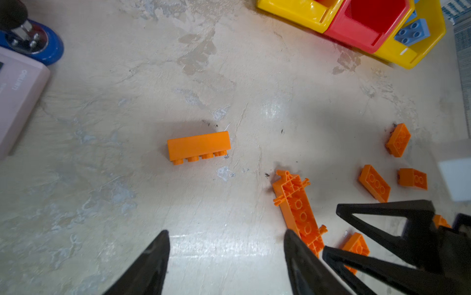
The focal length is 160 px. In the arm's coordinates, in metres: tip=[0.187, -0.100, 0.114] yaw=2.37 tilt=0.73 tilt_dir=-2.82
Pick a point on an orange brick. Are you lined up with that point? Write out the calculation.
Orange brick: at (199, 147)
Spot straight below the gripper: (195, 205)
Error right in the picture ≈ -0.003 m
Error up in the picture ≈ 0.057 m
Picture right, in the arm's axes = (cos(yaw), sin(yaw)) = (cos(2.37), sin(2.37)) = (-0.717, 0.697)
Picture up, in the arm's axes = (-sin(yaw), cos(yaw)) = (-0.697, -0.717)
Move = error right * picture right + error up * picture up = -0.003 * (-0.717, 0.697) + 0.057 * (-0.697, -0.717) = (-0.038, -0.043) m
Goal = tip + move = (0.187, -0.100) + (-0.038, -0.043) = (0.149, -0.143) m
Distance to move = sqrt((-0.038)^2 + (-0.043)^2) = 0.057 m
Lined up (within 0.02 m)? 0.057 >= 0.02, so no
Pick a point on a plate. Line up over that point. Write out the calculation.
Plate: at (297, 211)
Spot straight below the gripper: (195, 205)
Error right in the picture ≈ 0.127 m
Error up in the picture ≈ -0.013 m
Picture right, in the arm's axes = (cos(yaw), sin(yaw)) = (cos(2.37), sin(2.37)) = (-0.717, 0.697)
Picture up, in the arm's axes = (-sin(yaw), cos(yaw)) = (-0.697, -0.717)
Move = error right * picture right + error up * picture up = 0.127 * (-0.717, 0.697) + (-0.013) * (-0.697, -0.717) = (-0.082, 0.098) m
Goal = tip + move = (0.187, -0.100) + (-0.082, 0.098) = (0.105, -0.002) m
Distance to move = sqrt((-0.082)^2 + 0.098^2) = 0.128 m
Already lined up (within 0.02 m)? 0.128 >= 0.02, so no
